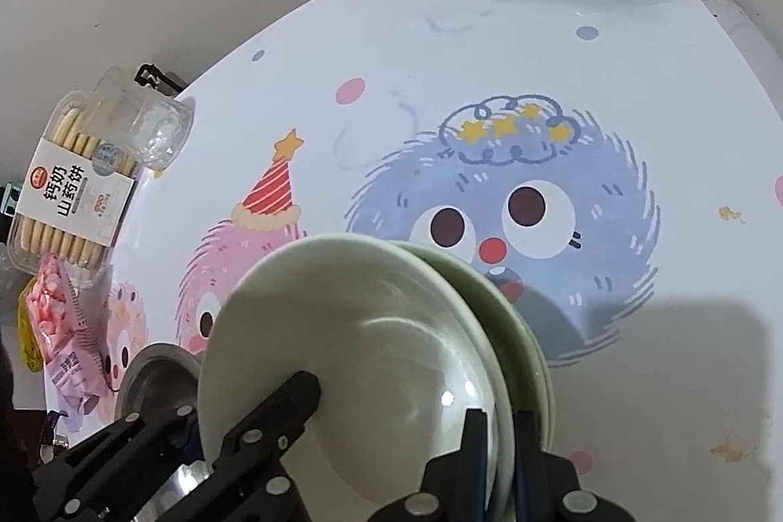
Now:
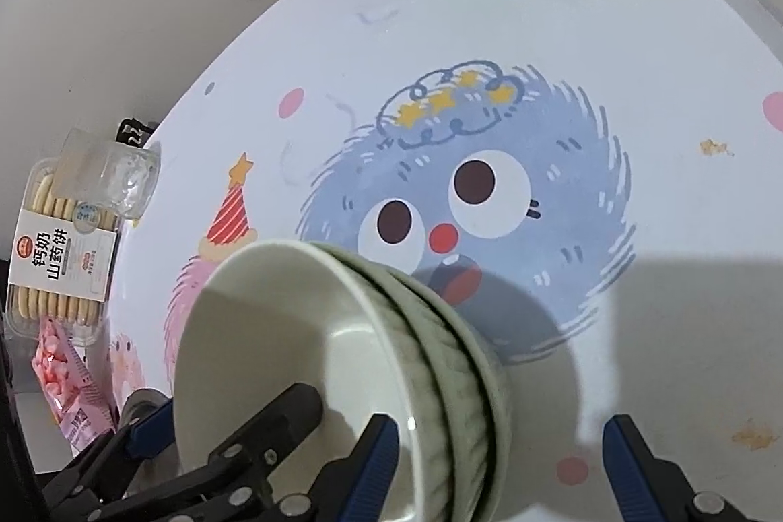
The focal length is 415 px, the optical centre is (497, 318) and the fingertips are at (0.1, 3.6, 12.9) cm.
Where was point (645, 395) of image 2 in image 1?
[649, 405]
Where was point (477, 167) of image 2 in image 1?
[531, 193]
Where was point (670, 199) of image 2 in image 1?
[689, 251]
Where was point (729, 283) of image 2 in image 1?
[726, 326]
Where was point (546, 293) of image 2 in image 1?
[577, 312]
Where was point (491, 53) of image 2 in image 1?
[553, 91]
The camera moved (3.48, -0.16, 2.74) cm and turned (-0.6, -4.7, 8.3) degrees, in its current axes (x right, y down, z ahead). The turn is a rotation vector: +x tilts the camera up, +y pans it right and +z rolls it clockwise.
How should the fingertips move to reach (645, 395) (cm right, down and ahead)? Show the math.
Match in image 1: (649, 405)
Lens distortion: small
Corrected for the turn = (649, 405) rotated by (0.6, 4.7, -8.3) degrees = (700, 377)
Parallax in x = 700 - 645 = 55 px
Pixels from centre = 700 - 497 = 203 px
Depth = (focal length * move right - pixels from centre * move ahead) / parallax = (415 * 3.48 - 203 * 2.74) / 55 = (1444.2 - 556.22) / 55 = 887.98 / 55 = 16.1 cm
Right of the camera ~ 6.1 cm
Down from the camera ~ 3.2 cm
From the fingertips = (right, down, depth) - fingertips = (6.1, 3.2, 16.1) - (0.1, 3.6, 12.9) = (6.0, -0.4, 3.2) cm
If I closed now, would that point be between the fingertips? no
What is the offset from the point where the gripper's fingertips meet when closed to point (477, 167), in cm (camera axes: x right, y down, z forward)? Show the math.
Match in image 1: (531, 193)
Lens distortion: small
Corrected for the turn = (531, 193) rotated by (0.6, 4.7, -8.3) degrees = (547, 181)
Parallax in x = 547 - 477 = 70 px
Pixels from centre = 547 - 497 = 50 px
Depth = (focal length * move right - pixels from centre * move ahead) / parallax = (415 * 3.48 - 50 * 2.74) / 70 = (1444.2 - 137) / 70 = 1307.2 / 70 = 18.7 cm
Right of the camera ~ -0.9 cm
Down from the camera ~ -7.1 cm
From the fingertips = (right, down, depth) - fingertips = (-0.9, -7.1, 18.7) - (0.1, 3.6, 12.9) = (-1.0, -10.7, 5.8) cm
If I closed now, would that point be between the fingertips? no
